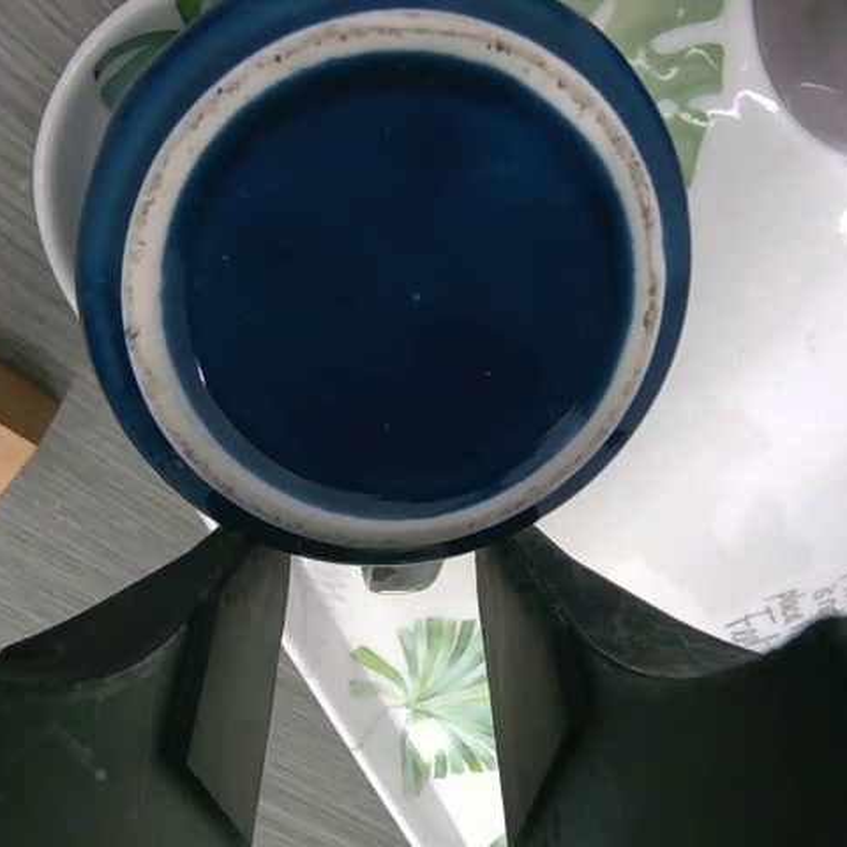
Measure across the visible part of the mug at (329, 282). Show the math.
Actual span ≈ 7.8 cm
Opposite edges: (74, 282), (687, 282)
Apparent span = 687 - 74 = 613 px
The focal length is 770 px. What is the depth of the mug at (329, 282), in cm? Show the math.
Depth = focal length × actual span / apparent span = 770 × 7.8 / 613 = 9.8 cm
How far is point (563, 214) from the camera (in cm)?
9.4
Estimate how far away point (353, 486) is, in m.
0.11
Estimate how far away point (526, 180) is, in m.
0.09
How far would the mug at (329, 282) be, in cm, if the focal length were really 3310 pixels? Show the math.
Depth = focal length × actual span / apparent span = 3310 × 7.8 / 613 = 42.1 cm
